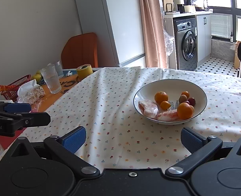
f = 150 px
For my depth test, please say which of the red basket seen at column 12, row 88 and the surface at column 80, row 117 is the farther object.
red basket seen at column 12, row 88

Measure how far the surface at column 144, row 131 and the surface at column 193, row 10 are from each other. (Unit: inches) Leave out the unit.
82.9

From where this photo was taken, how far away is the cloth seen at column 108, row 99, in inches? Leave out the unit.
20.3

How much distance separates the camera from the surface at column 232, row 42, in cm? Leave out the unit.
194.4

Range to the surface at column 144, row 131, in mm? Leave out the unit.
358

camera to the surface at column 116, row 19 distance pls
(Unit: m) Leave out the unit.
1.071

